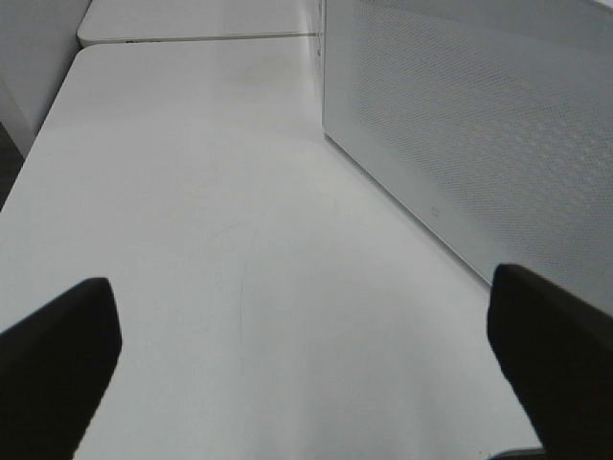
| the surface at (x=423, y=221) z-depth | 18.0in |
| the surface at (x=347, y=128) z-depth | 19.7in |
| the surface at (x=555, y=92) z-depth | 11.0in |
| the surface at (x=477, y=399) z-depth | 14.0in |
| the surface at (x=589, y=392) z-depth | 3.3in |
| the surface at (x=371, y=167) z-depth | 19.5in |
